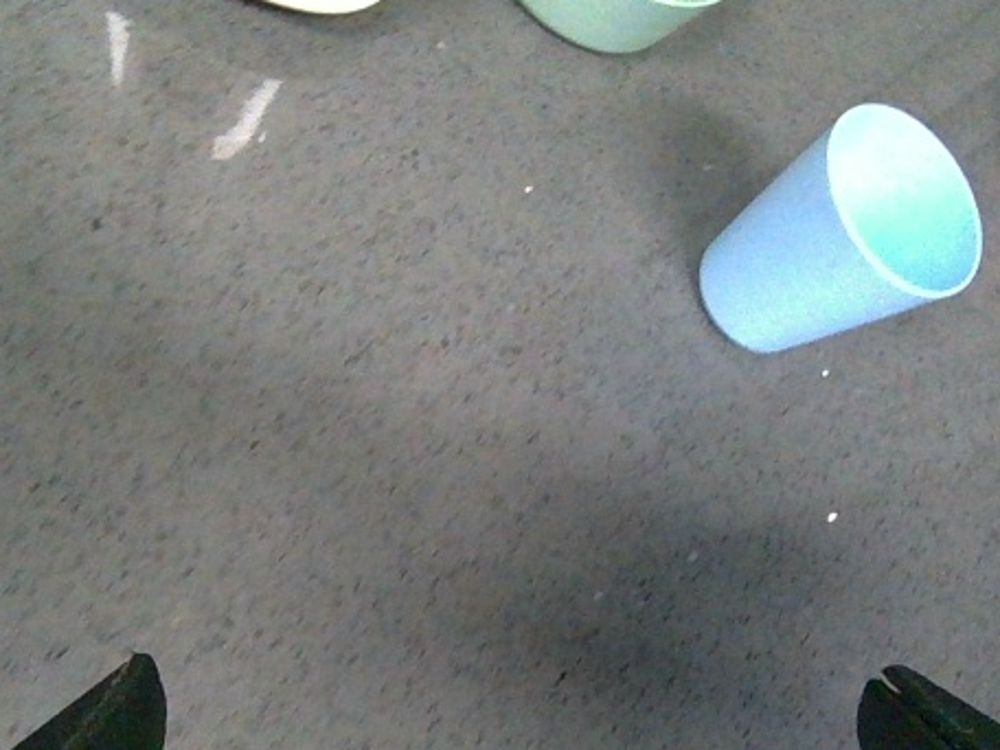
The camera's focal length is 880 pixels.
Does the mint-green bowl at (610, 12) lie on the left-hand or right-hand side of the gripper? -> Right.
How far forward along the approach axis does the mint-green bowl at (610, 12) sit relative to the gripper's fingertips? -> Roughly 323 millimeters.
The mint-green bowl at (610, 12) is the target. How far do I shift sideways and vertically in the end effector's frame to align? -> 65 millimeters to the right / 68 millimeters up.
